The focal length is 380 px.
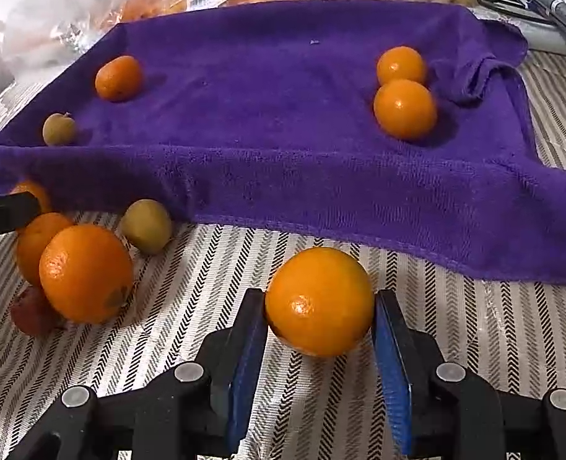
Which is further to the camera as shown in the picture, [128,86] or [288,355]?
[128,86]

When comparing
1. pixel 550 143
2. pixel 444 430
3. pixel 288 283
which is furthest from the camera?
pixel 550 143

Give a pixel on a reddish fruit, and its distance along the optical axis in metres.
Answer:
(30, 311), 0.142 metres

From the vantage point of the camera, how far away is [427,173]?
0.425 feet

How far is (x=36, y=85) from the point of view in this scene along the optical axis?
0.376m

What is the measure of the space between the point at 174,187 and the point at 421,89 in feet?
0.428

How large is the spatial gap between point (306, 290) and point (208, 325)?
0.062m

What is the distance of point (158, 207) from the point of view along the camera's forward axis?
17.0 centimetres

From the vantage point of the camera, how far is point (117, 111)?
10.42 inches

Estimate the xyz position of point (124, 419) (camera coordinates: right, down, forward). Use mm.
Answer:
(-33, 39, 67)

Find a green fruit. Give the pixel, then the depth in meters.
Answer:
(147,226), 0.165 meters

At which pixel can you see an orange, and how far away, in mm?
(319,302), 100 mm

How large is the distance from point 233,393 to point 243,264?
93 millimetres

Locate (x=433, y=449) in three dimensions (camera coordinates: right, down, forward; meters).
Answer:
(0.028, 0.044, 0.062)

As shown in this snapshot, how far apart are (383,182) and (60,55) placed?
17.70 inches

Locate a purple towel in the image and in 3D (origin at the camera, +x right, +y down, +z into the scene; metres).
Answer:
(299,127), at (0.009, -0.058, 0.211)

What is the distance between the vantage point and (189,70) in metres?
0.289

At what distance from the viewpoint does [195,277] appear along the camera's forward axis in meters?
0.164

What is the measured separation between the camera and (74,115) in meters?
0.276

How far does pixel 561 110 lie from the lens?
199mm

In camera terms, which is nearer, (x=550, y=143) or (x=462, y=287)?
(x=462, y=287)
